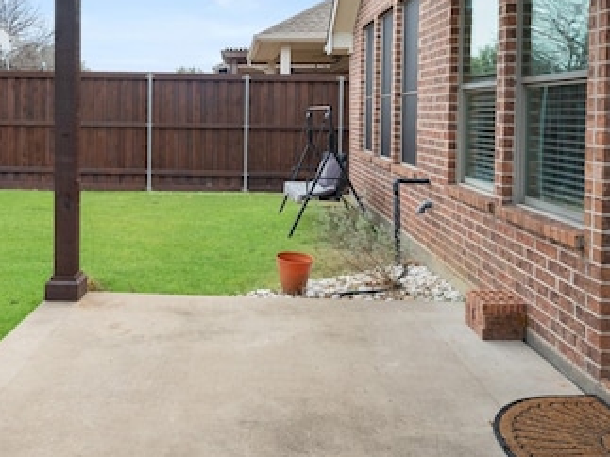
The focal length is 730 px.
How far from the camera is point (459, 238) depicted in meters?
5.10

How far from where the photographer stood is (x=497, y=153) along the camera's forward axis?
4.29 m

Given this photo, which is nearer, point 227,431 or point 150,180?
point 227,431

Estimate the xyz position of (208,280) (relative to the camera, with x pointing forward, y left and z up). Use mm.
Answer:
(5433, 727, -386)

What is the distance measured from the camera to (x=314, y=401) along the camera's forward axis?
3070 mm

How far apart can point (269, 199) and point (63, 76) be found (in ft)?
21.9

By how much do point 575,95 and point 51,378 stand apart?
274 centimetres

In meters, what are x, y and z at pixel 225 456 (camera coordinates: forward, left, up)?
(2.54, 0.28, -0.78)

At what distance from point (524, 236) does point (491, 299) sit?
38 centimetres

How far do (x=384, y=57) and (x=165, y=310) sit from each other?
4490mm

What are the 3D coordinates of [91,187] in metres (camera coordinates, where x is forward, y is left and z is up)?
(11.68, 3.53, 0.66)

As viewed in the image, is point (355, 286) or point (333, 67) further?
point (333, 67)

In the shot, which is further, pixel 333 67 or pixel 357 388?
pixel 333 67

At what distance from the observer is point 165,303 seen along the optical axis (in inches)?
176

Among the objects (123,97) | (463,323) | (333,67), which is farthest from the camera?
(333,67)

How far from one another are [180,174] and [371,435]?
9527 mm

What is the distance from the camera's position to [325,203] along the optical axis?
33.5 ft

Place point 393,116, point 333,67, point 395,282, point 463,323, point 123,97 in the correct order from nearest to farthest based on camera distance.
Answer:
point 463,323
point 395,282
point 393,116
point 123,97
point 333,67

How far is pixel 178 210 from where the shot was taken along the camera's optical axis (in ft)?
30.7

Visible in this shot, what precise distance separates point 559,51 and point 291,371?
2029 millimetres

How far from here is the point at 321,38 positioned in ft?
40.7

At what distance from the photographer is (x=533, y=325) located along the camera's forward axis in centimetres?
388

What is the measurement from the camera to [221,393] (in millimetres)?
3098
